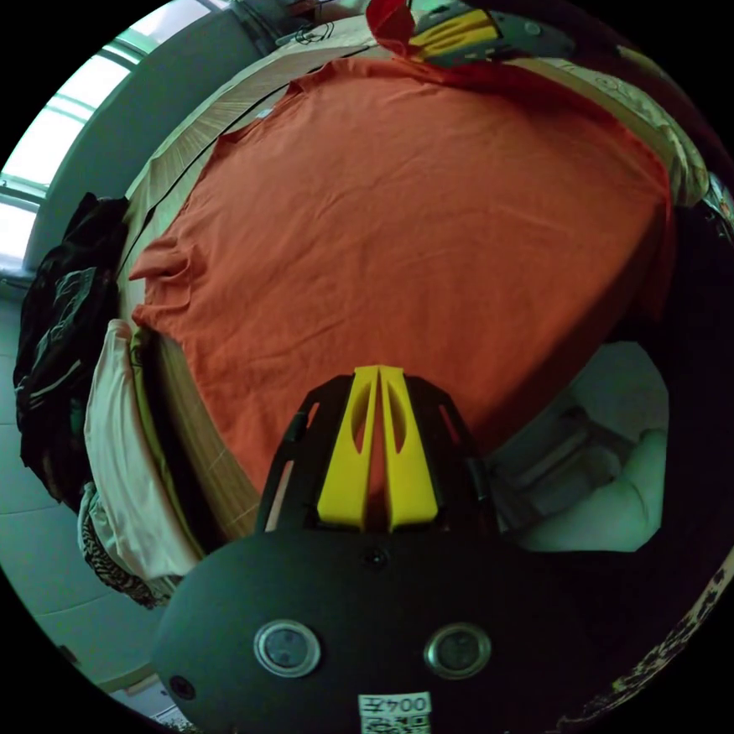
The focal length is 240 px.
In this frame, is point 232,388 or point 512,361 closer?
point 512,361

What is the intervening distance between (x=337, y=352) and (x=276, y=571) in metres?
0.21

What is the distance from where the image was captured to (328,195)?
10.64 inches

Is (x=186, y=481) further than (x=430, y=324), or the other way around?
(x=186, y=481)

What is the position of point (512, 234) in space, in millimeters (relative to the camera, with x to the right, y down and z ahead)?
(150, -140, 196)

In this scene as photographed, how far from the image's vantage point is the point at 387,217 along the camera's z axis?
0.795ft

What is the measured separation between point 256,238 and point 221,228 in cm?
11.1

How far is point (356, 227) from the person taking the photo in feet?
0.83

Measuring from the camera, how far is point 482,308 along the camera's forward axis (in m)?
0.20

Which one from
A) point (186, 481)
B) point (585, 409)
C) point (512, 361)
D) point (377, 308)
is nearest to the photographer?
point (512, 361)

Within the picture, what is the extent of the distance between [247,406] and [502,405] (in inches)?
11.06

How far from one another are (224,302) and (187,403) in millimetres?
181

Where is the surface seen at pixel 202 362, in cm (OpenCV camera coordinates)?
(-23.0, -0.7, 28.6)

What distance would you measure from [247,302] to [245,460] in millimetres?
201

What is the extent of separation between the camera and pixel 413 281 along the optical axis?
228 millimetres

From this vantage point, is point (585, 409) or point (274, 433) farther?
point (585, 409)

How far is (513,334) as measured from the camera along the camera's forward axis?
0.19 meters

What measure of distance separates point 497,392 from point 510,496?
2.449ft

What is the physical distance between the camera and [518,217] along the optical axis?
194 millimetres

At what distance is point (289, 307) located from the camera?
0.27m

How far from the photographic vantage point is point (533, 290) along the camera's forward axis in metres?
0.19

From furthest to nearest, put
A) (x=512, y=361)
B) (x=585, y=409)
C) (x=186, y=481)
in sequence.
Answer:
(x=585, y=409)
(x=186, y=481)
(x=512, y=361)

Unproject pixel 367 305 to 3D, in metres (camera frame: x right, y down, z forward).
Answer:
(0.001, -0.063, 0.240)
